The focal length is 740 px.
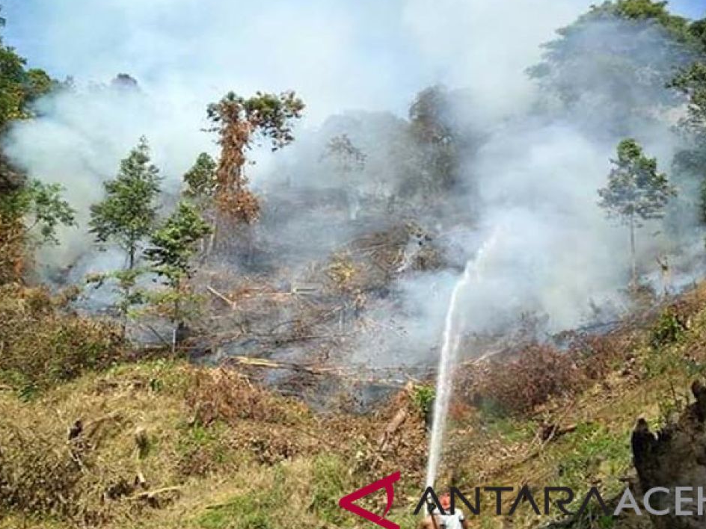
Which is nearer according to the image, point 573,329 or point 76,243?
point 573,329

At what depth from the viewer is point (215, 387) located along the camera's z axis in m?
12.4

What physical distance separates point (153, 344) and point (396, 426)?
6.34m

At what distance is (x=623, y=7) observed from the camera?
29.1 meters

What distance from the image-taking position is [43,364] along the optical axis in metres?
14.0

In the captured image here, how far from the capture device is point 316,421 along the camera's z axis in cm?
1254

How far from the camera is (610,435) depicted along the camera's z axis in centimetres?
973

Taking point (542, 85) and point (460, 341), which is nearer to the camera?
point (460, 341)

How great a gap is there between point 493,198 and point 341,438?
56.4 feet

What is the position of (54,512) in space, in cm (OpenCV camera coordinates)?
(-376, 313, 909)

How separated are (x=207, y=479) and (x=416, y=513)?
3.11m

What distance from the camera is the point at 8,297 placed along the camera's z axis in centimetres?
1632

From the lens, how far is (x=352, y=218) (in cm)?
2774

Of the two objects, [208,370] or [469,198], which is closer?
[208,370]

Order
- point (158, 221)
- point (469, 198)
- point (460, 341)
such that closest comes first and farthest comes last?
point (460, 341)
point (158, 221)
point (469, 198)

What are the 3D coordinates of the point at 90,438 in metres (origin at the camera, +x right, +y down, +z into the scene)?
(-3.86, 2.56, 10.68)

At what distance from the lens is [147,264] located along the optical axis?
18.9 meters

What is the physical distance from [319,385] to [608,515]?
753cm

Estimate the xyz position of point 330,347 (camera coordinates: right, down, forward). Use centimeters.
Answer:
(-46, 172, 1533)

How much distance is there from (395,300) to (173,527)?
31.3ft

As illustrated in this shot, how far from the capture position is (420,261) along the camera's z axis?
776 inches

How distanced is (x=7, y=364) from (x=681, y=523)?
13163mm

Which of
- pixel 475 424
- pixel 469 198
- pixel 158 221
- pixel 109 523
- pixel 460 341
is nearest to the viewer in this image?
pixel 109 523
